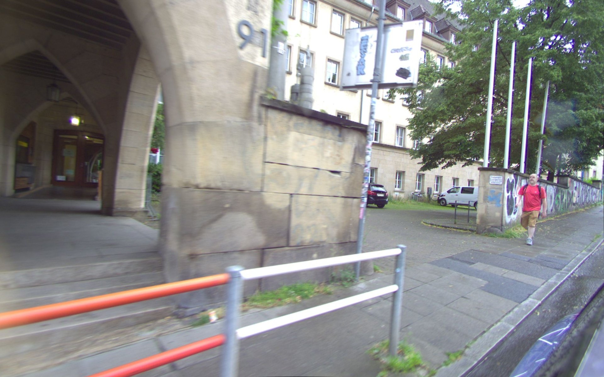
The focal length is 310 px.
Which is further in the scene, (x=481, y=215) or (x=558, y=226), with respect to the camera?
(x=558, y=226)

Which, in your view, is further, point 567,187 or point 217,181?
point 567,187

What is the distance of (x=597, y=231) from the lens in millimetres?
9687

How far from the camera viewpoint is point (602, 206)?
1989 cm

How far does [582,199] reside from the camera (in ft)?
56.5

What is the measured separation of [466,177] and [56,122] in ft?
113

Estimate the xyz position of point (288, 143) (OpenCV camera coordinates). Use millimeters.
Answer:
(-109, -472, 3697)

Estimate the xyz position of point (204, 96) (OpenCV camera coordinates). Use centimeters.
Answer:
(-90, -82, 301)

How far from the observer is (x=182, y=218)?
3.06 m

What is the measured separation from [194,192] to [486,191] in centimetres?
887

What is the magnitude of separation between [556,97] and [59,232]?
19771mm

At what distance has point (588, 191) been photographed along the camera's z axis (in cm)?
1850

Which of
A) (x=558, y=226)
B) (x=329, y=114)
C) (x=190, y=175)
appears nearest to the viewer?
(x=190, y=175)

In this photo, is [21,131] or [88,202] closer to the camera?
[88,202]

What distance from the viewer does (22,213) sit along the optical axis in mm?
5881

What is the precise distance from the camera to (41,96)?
975 cm

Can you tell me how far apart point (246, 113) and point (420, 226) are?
336 inches

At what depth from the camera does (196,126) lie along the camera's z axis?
2987 mm

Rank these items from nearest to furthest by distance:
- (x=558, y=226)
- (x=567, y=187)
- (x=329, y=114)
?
(x=329, y=114) < (x=558, y=226) < (x=567, y=187)

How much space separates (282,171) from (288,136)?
1.34 feet

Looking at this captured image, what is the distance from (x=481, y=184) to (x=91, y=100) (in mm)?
10208

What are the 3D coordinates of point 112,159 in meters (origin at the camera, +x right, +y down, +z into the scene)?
(-4.09, -0.53, 6.88)

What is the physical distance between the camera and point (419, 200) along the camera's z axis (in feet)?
95.2
